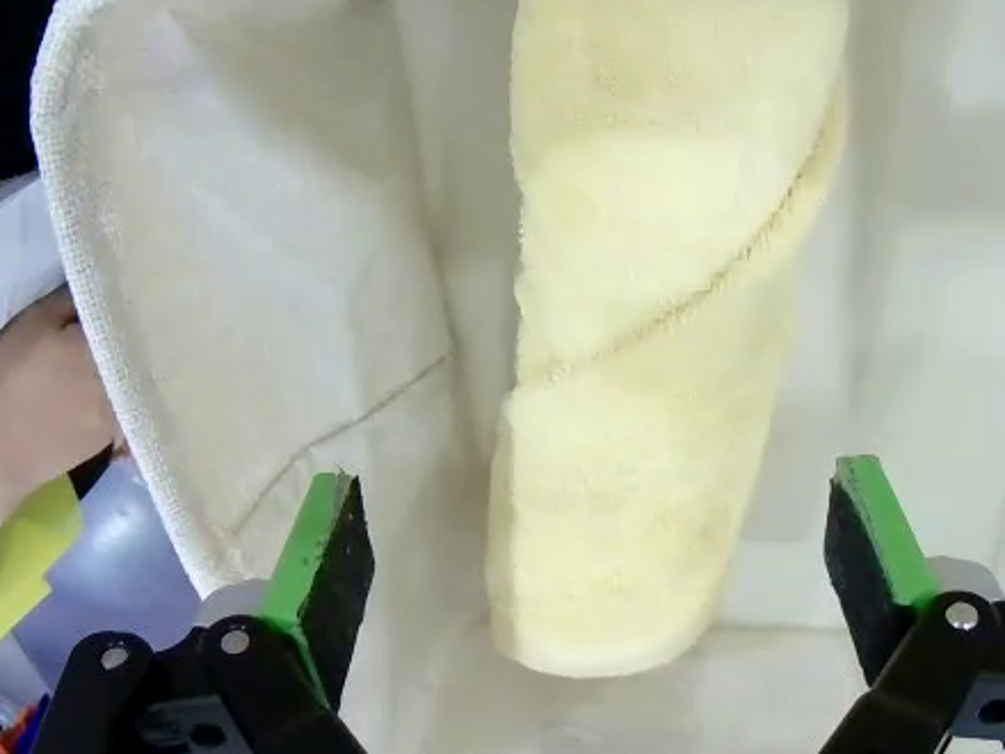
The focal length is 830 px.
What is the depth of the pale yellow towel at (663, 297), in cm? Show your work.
Real size ≈ 6.7 cm
Edge pixels: (515, 285), (795, 309)
Size in the image = √((795 - 515)² + (309 - 285)²) = 281 px
Depth = focal length · real size / size in the image = 830 · 6.7 / 281 = 19.8 cm
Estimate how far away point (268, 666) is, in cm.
8.7
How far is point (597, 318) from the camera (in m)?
0.188
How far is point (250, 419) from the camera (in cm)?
19.1
